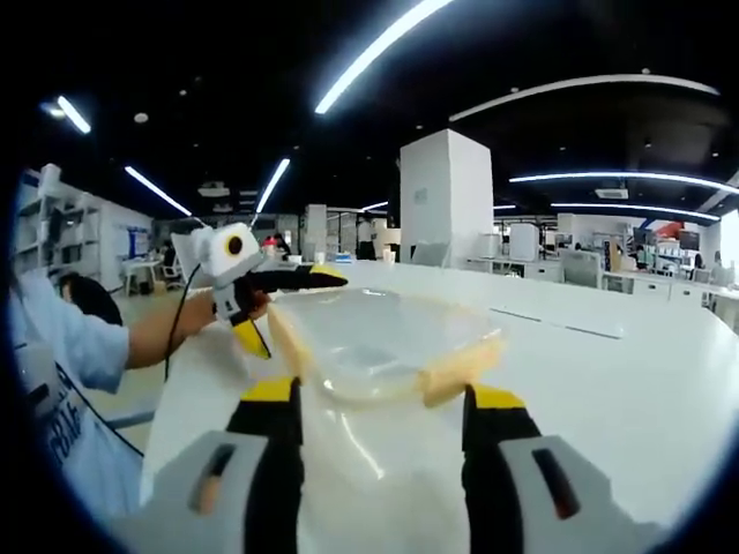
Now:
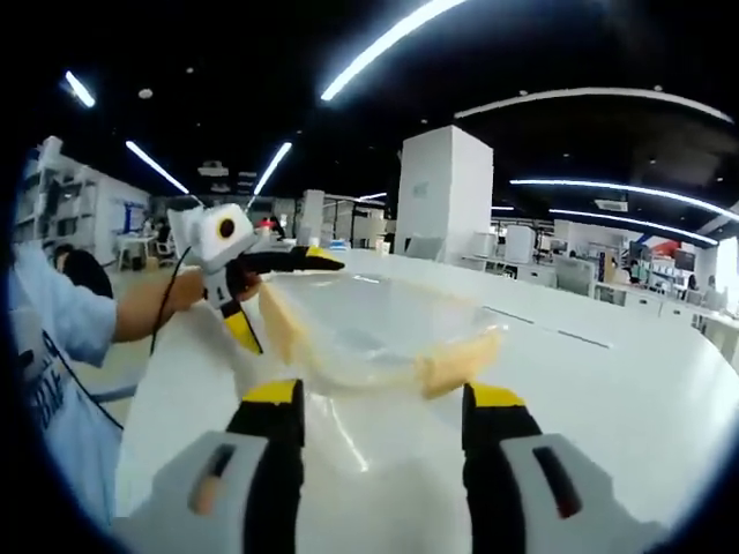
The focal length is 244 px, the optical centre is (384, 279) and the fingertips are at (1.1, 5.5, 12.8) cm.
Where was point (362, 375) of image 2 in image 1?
[368, 389]
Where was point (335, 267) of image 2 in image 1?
[339, 283]
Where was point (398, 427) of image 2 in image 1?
[407, 436]
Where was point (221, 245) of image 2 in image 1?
[229, 261]
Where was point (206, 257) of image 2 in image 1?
[215, 274]
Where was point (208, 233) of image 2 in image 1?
[217, 250]
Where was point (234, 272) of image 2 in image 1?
[243, 290]
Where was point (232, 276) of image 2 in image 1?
[240, 293]
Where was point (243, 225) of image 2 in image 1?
[249, 243]
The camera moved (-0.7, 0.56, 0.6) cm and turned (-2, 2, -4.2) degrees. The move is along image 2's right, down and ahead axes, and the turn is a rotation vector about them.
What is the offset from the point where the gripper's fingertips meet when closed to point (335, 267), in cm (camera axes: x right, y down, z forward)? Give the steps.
Same point in image 1: (339, 283)
Lens distortion: small
Without the rotation = (339, 283) rotated by (2, -2, 4.2) degrees = (330, 271)
Disparity in x = 330 - 335 = -5 px, too small to triangulate
Estimated depth ≈ 28.6 cm
Right of the camera = (x - centre x) * depth / focal length = (335 - 384) * 28.6 / 244 = -5.7 cm
Down from the camera = (y - centre y) * depth / focal length = (267 - 279) * 28.6 / 244 = -1.4 cm
Offset = (right, down, depth) - fingertips = (-5.7, -1.4, 28.6) - (1.1, 5.5, 12.8) = (-6.8, -6.9, 15.8) cm
Is that point where the fingertips would close? no
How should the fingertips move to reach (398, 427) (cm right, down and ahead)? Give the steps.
Same point in image 1: (407, 436)
Lens distortion: significant, but it mostly cancels in the depth
Without the rotation = (407, 436) rotated by (2, -2, 4.2) degrees = (387, 425)
Disparity in x = 387 - 398 = -11 px
Pixels from centre = 387 - 384 = 3 px
Depth = (focal length * move right - pixels from centre * move ahead) / disparity = (244 * (-0.7) - 3 * 0.6) / (-11) = (-170.8 - 1.8) / (-11) = -172.6 / (-11) = 15.7 cm
Right of the camera ≈ 1.1 cm
Down from the camera ≈ 11.1 cm
Offset = (right, down, depth) - fingertips = (1.1, 11.1, 15.7) - (1.1, 5.5, 12.8) = (0.0, 5.6, 2.9) cm
Is that point where the fingertips would close? no
